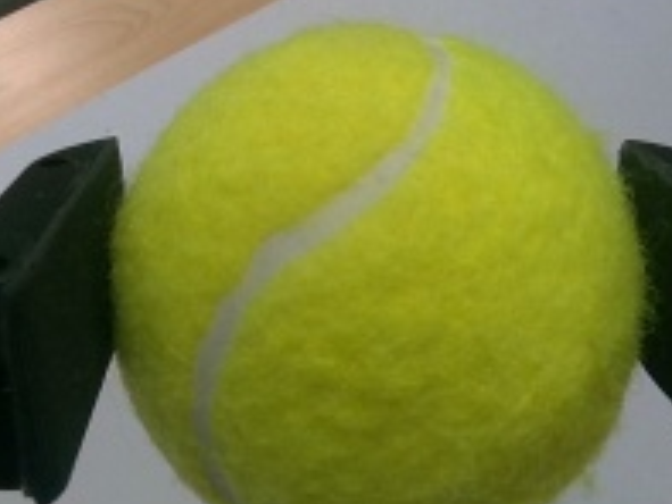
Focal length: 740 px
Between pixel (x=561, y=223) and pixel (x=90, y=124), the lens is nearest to pixel (x=561, y=223).
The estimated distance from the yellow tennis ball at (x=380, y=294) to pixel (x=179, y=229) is 2.6 cm.
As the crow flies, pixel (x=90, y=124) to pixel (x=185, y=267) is 25.4 cm.
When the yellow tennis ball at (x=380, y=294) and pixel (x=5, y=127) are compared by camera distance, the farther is pixel (x=5, y=127).
